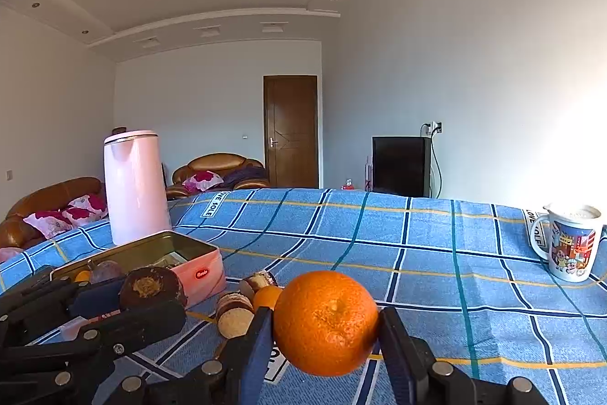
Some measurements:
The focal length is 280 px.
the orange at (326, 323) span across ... 42 millimetres
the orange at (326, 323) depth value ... 103 millimetres
